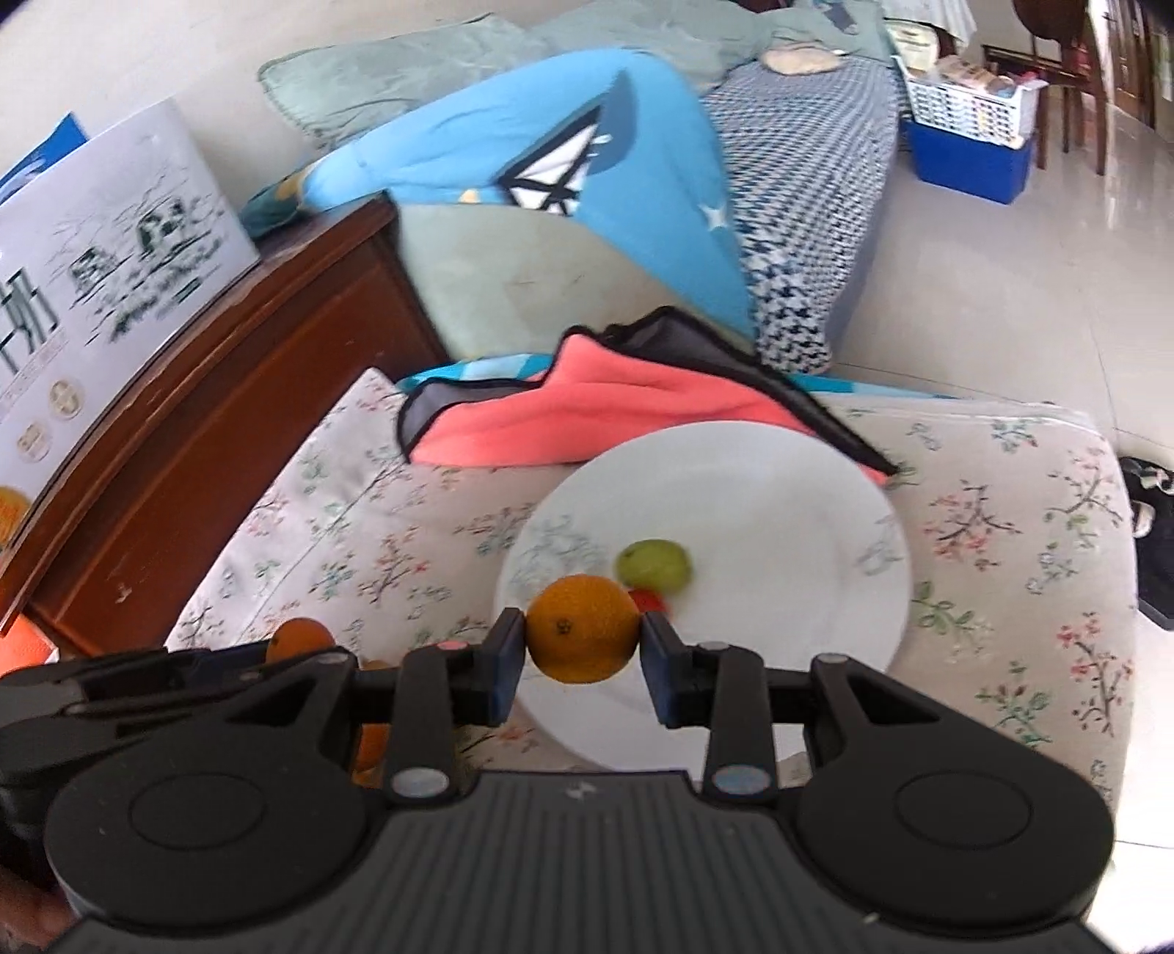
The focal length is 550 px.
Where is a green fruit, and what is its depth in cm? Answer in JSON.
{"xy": [650, 564], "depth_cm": 25.3}
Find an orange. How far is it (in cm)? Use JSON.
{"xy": [580, 624], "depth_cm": 13.5}
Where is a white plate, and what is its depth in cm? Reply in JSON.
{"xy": [797, 548], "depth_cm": 25.6}
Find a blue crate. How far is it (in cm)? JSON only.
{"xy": [988, 170], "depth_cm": 99.5}
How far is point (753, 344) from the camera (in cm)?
40.2
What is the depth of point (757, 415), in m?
0.31
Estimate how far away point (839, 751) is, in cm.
6.3
